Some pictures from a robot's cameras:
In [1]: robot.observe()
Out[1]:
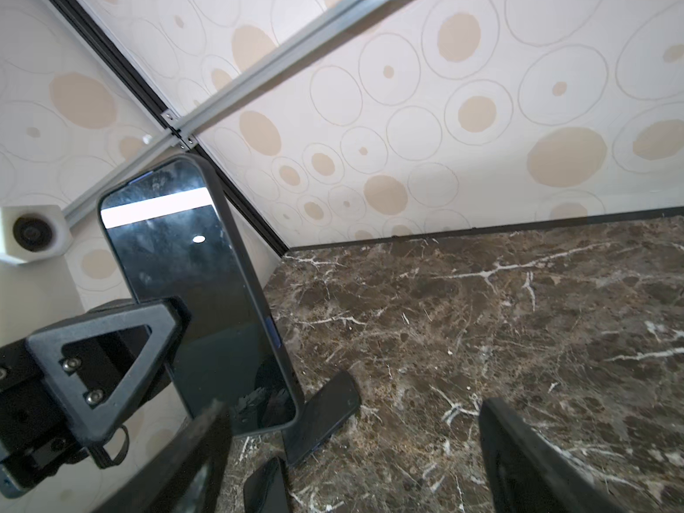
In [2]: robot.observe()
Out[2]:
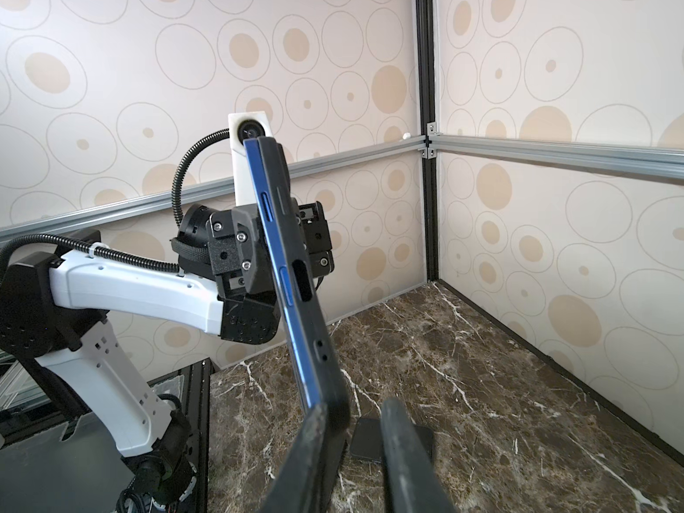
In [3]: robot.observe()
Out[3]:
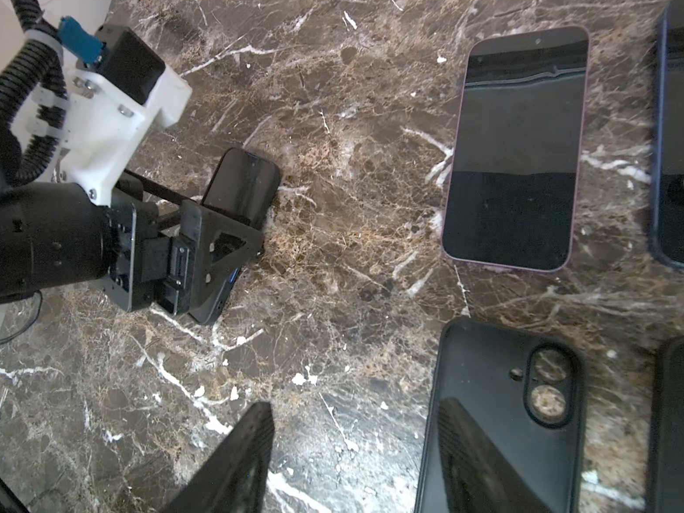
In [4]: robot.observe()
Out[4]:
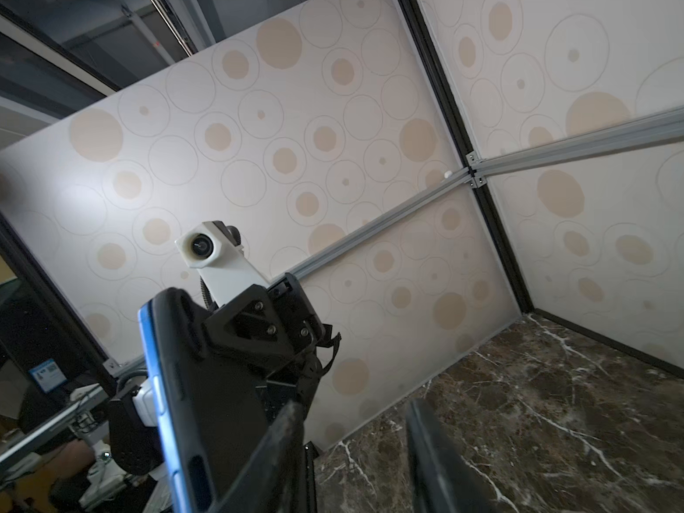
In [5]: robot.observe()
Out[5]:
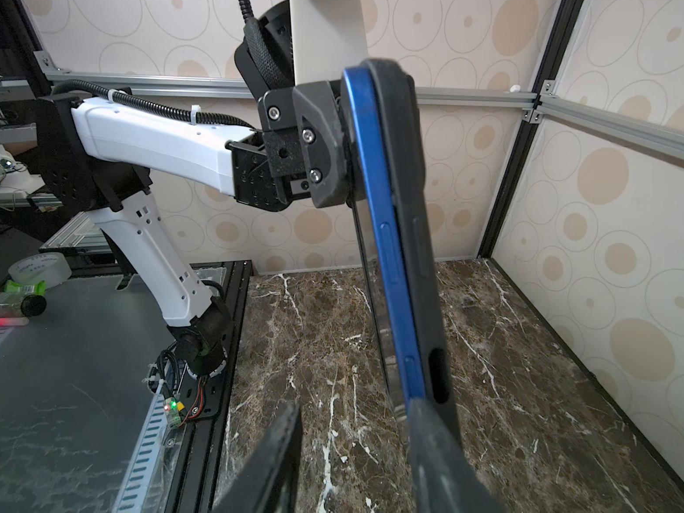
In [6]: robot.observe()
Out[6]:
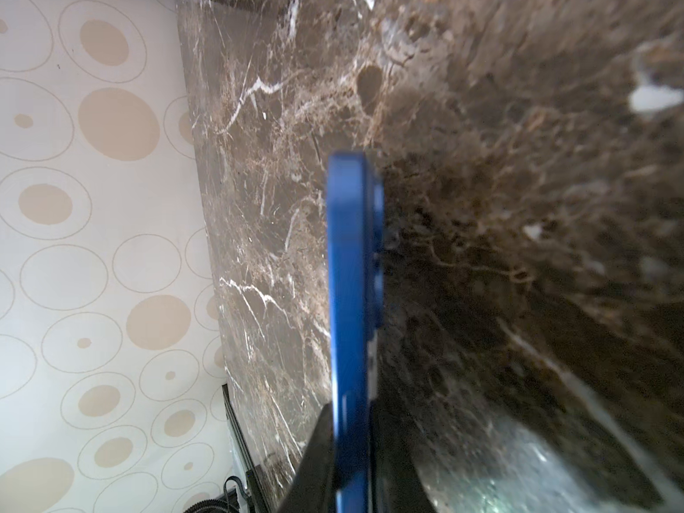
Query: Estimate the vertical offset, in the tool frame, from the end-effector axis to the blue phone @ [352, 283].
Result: Up: 5.2 centimetres.
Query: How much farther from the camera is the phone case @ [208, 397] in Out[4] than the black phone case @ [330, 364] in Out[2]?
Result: 4.0 centimetres.
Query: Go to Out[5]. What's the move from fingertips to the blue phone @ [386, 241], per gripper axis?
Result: Right: 1.0 centimetres; up: 5.0 centimetres; forward: 1.7 centimetres.
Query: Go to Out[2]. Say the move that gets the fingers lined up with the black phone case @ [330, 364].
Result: Left: 0.8 centimetres; up: 0.6 centimetres.
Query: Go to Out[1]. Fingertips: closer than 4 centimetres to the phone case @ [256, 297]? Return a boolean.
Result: False
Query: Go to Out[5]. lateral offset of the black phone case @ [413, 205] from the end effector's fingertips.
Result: Right: 1.8 centimetres.
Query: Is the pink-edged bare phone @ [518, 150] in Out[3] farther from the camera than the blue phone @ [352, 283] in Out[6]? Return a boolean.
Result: True
